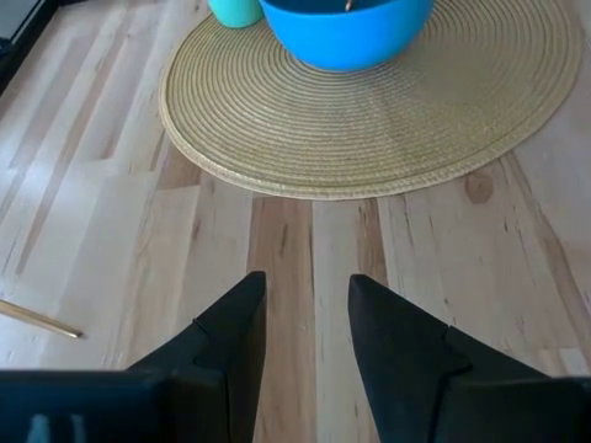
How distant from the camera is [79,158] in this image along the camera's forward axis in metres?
0.361

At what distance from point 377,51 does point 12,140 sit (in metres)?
0.369

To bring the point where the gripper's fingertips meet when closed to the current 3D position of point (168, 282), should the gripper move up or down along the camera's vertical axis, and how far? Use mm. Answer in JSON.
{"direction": "down", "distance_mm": 21}

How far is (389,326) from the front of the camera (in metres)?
0.079

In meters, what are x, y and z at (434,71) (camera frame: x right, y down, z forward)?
(0.115, -0.124, 0.336)

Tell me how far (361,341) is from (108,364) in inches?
7.99

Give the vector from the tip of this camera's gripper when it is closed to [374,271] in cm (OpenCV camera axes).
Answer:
(4.3, 1.0, 13.5)

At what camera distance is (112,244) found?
29.4 cm

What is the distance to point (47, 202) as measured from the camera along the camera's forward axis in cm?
33.3

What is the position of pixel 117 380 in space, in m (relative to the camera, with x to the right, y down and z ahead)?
(-0.015, 0.014, 0.033)

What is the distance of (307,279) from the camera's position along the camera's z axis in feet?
0.817

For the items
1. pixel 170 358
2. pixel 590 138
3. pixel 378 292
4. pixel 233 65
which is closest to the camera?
pixel 170 358

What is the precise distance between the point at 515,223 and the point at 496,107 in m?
0.103

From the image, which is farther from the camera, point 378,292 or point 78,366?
point 78,366

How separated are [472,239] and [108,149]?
0.310m

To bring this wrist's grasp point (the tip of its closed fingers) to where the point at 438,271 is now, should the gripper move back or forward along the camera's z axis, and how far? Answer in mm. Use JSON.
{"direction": "forward", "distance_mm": 128}

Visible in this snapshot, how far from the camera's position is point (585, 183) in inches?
9.98

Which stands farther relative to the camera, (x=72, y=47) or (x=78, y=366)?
(x=72, y=47)

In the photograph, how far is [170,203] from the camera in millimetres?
306

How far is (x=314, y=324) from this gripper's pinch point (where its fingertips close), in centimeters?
12.8

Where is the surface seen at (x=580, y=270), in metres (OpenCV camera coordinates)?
(0.156, 0.027, 0.223)

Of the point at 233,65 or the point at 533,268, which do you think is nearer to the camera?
the point at 533,268

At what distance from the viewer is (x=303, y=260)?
0.844 ft

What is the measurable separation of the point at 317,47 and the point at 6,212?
30.2cm

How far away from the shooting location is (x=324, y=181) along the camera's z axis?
0.290 m

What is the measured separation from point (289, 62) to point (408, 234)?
21.9cm

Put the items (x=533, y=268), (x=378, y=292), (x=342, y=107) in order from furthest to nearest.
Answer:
(x=342, y=107), (x=533, y=268), (x=378, y=292)
